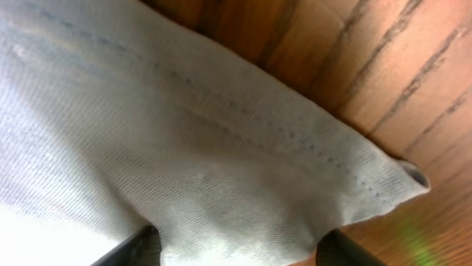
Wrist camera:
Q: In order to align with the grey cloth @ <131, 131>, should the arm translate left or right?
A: Left
